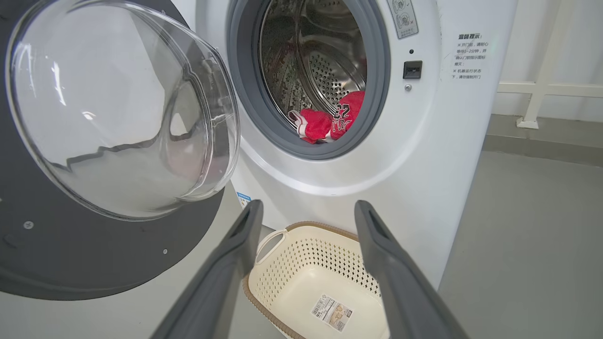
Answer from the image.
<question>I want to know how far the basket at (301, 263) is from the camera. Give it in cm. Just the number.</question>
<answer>62.6</answer>
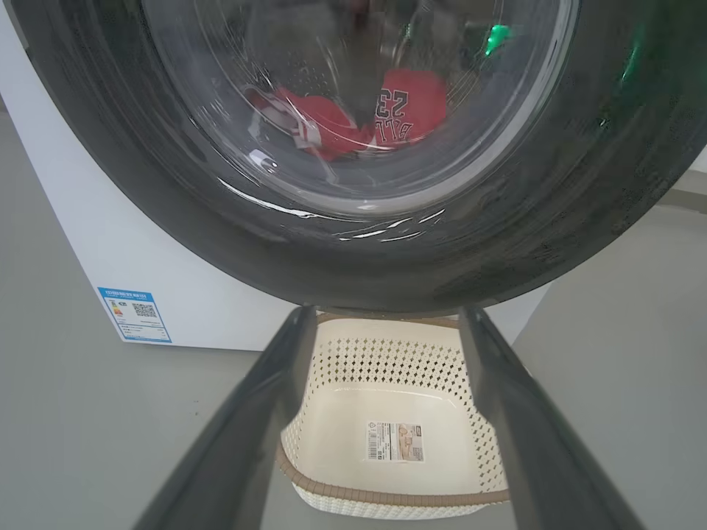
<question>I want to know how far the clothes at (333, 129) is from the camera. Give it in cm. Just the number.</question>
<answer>42.0</answer>
